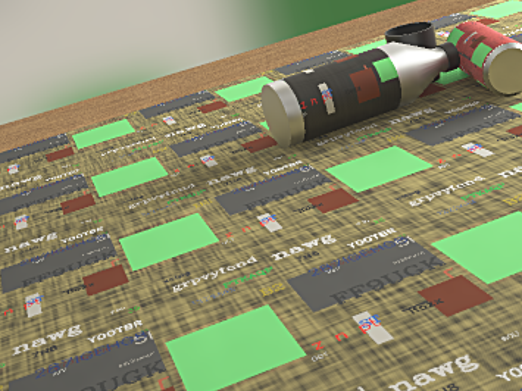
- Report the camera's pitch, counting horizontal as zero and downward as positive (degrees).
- about 22 degrees
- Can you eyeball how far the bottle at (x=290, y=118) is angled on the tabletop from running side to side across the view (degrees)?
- about 23 degrees
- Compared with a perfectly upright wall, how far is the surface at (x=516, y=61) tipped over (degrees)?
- about 0 degrees
